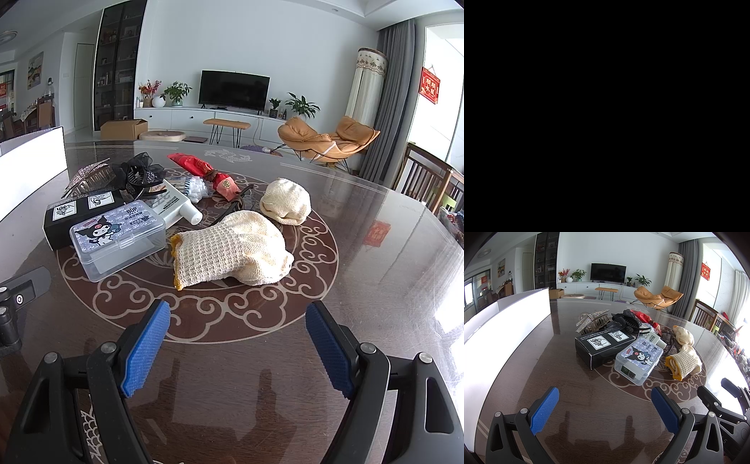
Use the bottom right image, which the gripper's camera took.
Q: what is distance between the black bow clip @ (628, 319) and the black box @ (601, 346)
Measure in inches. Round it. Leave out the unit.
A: 4
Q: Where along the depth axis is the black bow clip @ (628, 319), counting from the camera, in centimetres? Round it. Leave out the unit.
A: 25
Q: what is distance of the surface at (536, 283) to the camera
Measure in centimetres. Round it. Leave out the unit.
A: 233
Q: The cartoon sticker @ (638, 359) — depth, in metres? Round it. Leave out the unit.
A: 0.17
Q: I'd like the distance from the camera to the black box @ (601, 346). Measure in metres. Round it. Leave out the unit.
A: 0.18
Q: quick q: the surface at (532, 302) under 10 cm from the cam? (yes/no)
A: No
